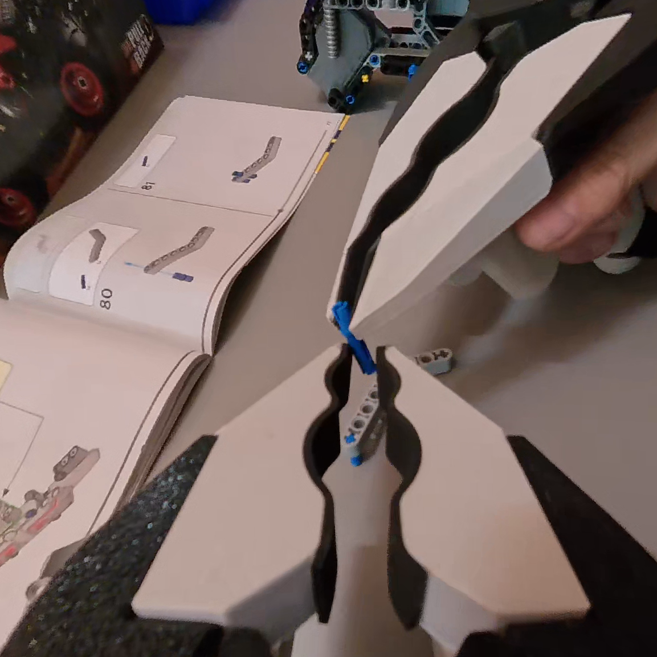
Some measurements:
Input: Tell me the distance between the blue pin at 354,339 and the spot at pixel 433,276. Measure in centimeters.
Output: 3.0 centimeters
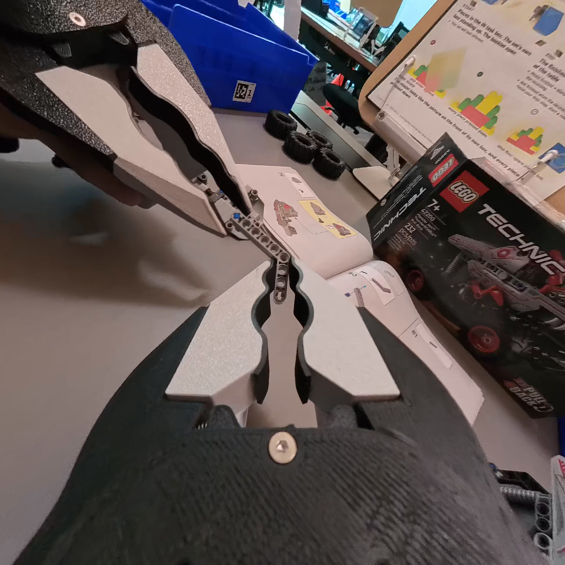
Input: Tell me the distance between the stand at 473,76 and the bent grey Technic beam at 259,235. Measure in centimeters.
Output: 41.4 centimeters
